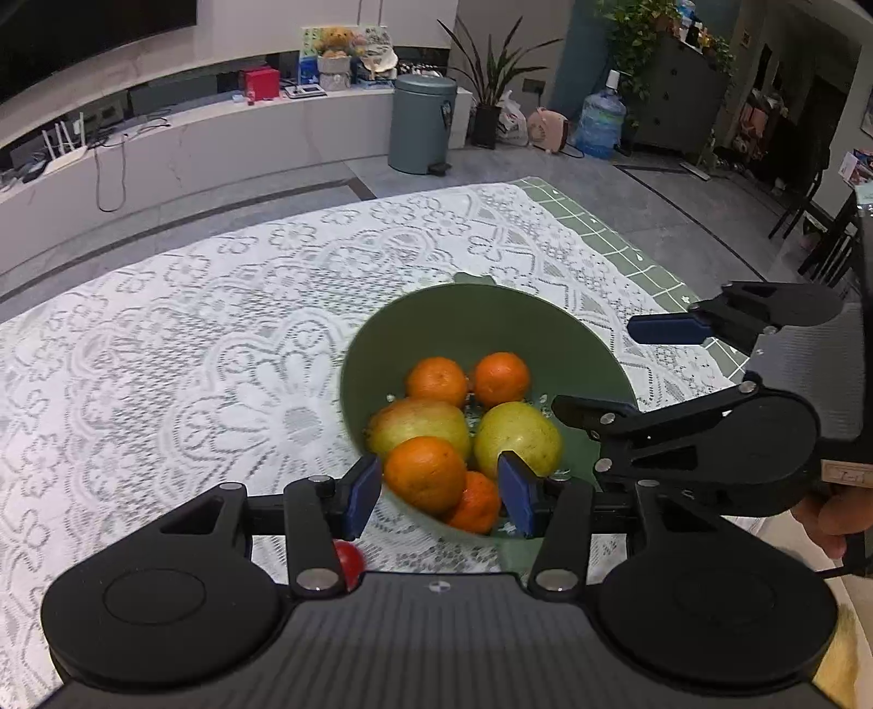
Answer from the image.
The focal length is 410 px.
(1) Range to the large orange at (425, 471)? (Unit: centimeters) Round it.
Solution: 21 centimeters
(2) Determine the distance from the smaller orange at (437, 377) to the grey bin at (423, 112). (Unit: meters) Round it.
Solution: 1.45 meters
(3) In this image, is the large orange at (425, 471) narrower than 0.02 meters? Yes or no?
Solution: no
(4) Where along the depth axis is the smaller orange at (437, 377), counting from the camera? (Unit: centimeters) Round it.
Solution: 31 centimeters
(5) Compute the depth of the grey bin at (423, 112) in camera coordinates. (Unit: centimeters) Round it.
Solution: 136 centimeters
